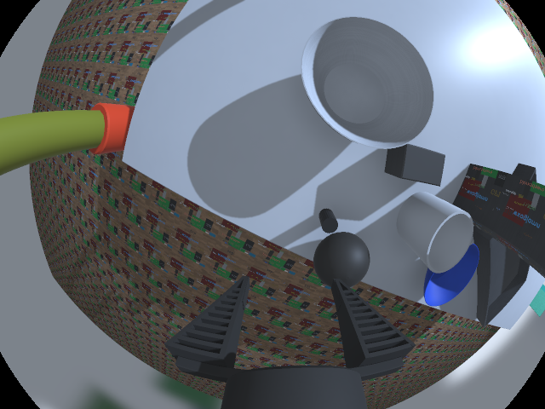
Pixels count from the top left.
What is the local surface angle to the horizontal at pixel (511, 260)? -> 0°
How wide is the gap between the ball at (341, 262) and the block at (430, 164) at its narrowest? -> 8 cm
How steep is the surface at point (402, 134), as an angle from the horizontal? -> 73°
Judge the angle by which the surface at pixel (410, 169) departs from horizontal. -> 0°
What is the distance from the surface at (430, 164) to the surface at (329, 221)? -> 13 cm
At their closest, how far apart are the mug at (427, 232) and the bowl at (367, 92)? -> 8 cm
